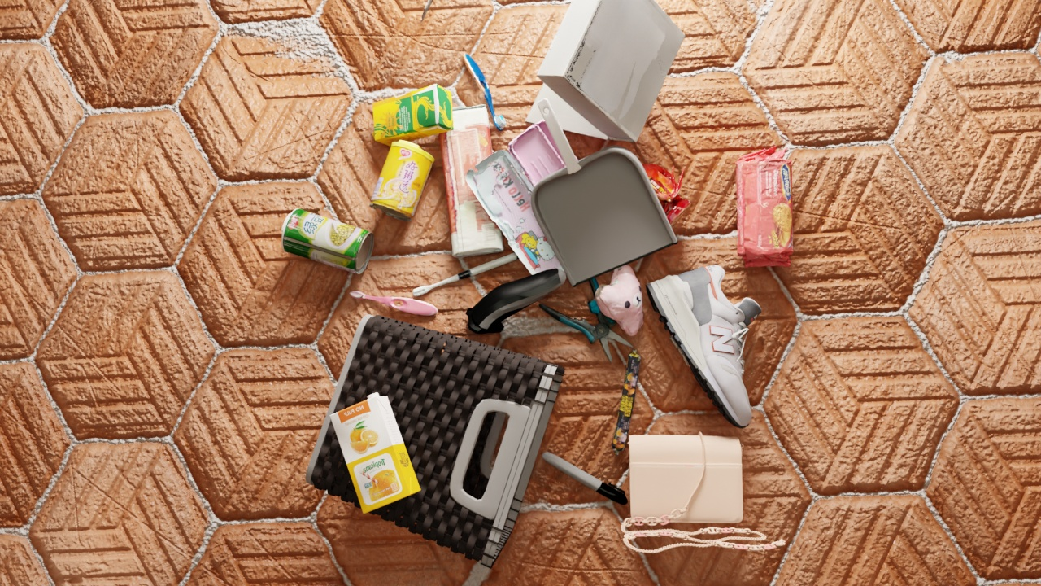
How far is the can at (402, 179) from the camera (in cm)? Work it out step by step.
Endpoints: (416, 143), (388, 214)
Actual size ≈ 11.2 cm
Apparent size = sqrt((416 - 388)^2 + (214 - 143)^2) = 76 px
Focal length ≈ 750 px
Depth = focal length * actual size / apparent size = 750 * 11.2 / 76 = 110.5 cm
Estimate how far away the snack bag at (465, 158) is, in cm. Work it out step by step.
Endpoints: (463, 106), (479, 255)
Actual size ≈ 22.3 cm
Apparent size = sqrt((479 - 463)^2 + (255 - 106)^2) = 150 px
Depth = focal length * actual size / apparent size = 750 * 22.3 / 150 = 111.5 cm
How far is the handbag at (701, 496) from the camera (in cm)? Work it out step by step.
Endpoints: (622, 539), (784, 540)
Actual size ≈ 21.3 cm
Apparent size = sqrt((784 - 622)^2 + (540 - 539)^2) = 162 px
Depth = focal length * actual size / apparent size = 750 * 21.3 / 162 = 98.6 cm
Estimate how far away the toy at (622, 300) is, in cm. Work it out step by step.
Endpoints: (628, 264), (628, 335)
Actual size ≈ 10.1 cm
Apparent size = 335 - 264 = 71 px
Depth = focal length * actual size / apparent size = 750 * 10.1 / 71 = 106.7 cm
